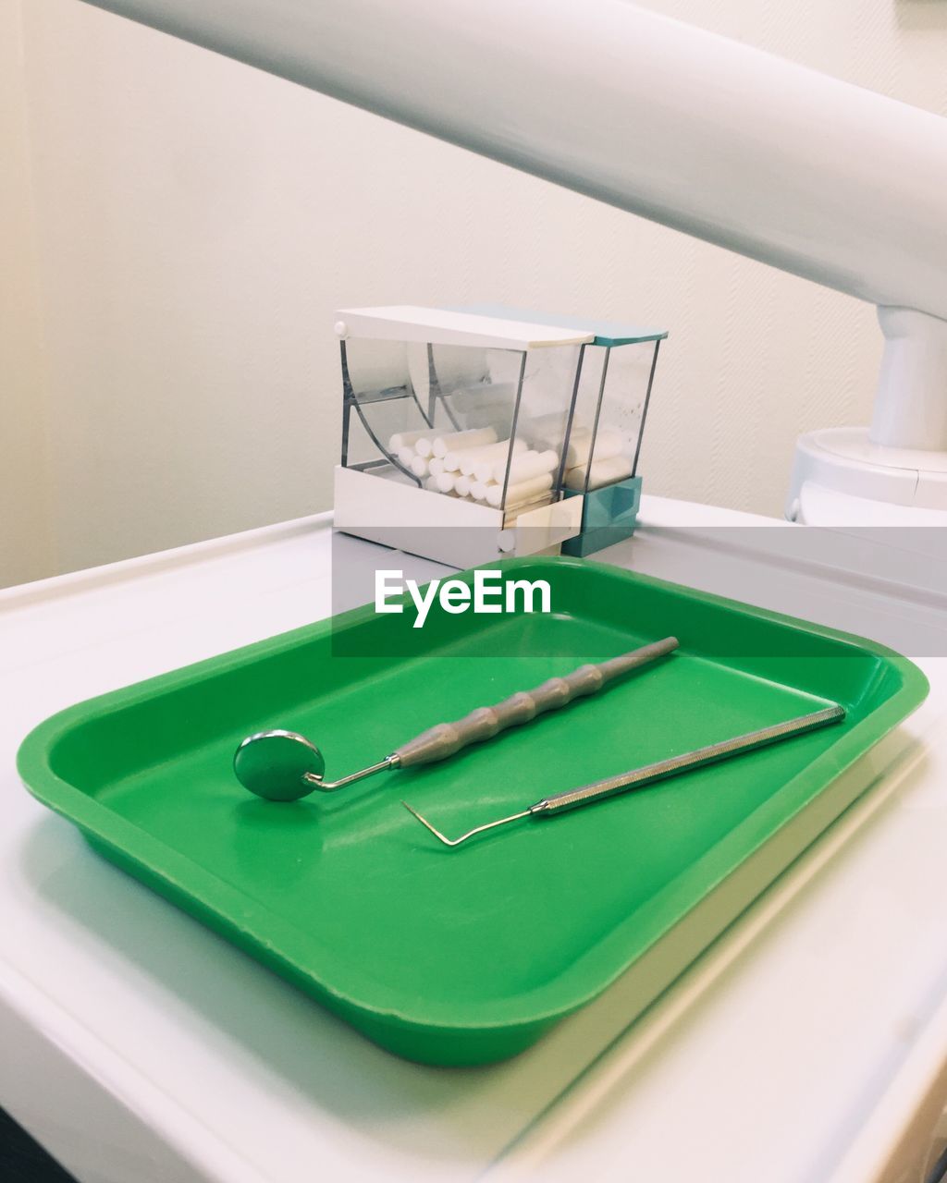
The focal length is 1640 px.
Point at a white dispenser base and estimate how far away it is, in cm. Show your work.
Pixel: (445, 522)
Edge pixels: (337, 506), (573, 536)
Size in pixels = √((573 − 337)² + (536 − 506)²) = 238 px
Actual size ≈ 9.7 cm
Distance = focal length × actual size / size in pixels = 1640 × 9.7 / 238 = 66.8 cm
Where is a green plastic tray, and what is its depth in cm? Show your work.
Pixel: (502, 885)
Edge pixels: (41, 799), (921, 693)
Size in pixels = √((921 − 41)² + (799 − 693)²) = 886 px
Actual size ≈ 24.0 cm
Distance = focal length × actual size / size in pixels = 1640 × 24.0 / 886 = 44.4 cm
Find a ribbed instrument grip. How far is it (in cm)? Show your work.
Pixel: (523, 705)
Edge pixels: (398, 760), (675, 641)
Size in pixels = √((675 − 398)² + (760 − 641)²) = 301 px
Actual size ≈ 9.0 cm
Distance = focal length × actual size / size in pixels = 1640 × 9.0 / 301 = 49.0 cm
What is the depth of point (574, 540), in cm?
69.5
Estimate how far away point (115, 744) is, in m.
0.46
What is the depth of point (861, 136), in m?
0.44
